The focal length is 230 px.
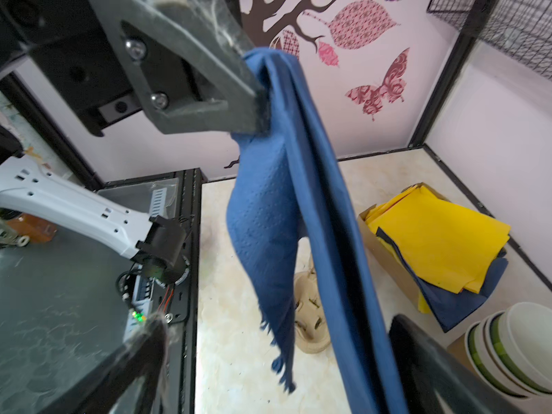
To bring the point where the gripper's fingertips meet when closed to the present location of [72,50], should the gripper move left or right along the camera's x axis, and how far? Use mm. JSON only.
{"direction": "left", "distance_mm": 83}

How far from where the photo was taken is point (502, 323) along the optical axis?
0.29 meters

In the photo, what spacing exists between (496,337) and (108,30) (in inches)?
17.96

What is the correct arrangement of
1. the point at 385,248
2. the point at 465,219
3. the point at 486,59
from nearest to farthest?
the point at 385,248 → the point at 465,219 → the point at 486,59

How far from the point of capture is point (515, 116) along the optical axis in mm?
514

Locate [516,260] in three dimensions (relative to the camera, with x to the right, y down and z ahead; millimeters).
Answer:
(523, 109, 509)

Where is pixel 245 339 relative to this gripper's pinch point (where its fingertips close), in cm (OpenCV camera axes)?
(-5.6, 18.2, 34.3)

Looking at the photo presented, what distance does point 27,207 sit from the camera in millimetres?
314

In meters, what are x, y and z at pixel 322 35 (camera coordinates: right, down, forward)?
(0.107, -0.367, 0.512)

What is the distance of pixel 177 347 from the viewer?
43.5 cm

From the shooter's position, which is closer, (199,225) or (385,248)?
(385,248)

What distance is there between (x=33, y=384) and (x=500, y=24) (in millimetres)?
1093

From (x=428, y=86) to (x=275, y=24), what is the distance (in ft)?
1.56

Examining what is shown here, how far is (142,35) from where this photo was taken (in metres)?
0.09

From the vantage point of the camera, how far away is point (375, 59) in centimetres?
57.3

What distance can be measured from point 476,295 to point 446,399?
0.45m

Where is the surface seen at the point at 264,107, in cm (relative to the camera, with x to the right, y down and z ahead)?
(-0.4, -2.9, 7.2)

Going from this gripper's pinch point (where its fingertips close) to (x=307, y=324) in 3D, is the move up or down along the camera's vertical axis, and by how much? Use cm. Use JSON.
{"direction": "down", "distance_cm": 15.0}

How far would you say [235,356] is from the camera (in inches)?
16.72

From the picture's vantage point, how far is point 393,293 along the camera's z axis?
0.48 metres

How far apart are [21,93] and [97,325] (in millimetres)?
473

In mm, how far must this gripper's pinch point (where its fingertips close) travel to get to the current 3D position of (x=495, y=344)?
361

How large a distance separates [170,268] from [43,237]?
1.342 feet

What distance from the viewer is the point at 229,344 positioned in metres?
0.44

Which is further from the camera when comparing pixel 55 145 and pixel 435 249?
pixel 55 145

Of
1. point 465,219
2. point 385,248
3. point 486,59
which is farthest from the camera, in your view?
point 486,59

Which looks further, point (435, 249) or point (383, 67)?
point (383, 67)
